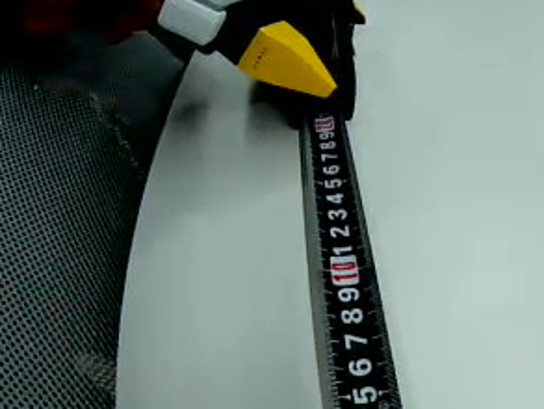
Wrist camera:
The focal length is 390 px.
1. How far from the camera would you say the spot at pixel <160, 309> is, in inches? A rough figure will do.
7in
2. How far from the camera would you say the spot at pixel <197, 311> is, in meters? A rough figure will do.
0.17m
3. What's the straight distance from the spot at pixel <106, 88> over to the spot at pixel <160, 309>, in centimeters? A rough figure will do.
20cm
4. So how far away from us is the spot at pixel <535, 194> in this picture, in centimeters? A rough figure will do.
15cm
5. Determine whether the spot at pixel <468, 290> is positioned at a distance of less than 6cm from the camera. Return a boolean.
False
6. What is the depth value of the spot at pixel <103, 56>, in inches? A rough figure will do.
12in
